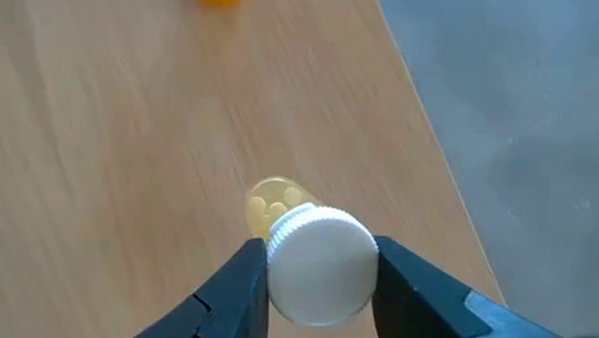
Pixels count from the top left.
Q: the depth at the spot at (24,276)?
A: approx. 15.6 centimeters
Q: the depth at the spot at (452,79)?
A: approx. 128.2 centimeters
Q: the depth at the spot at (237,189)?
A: approx. 17.2 centimeters
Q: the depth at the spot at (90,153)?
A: approx. 16.3 centimeters
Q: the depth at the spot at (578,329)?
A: approx. 129.7 centimeters
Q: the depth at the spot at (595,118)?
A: approx. 135.9 centimeters
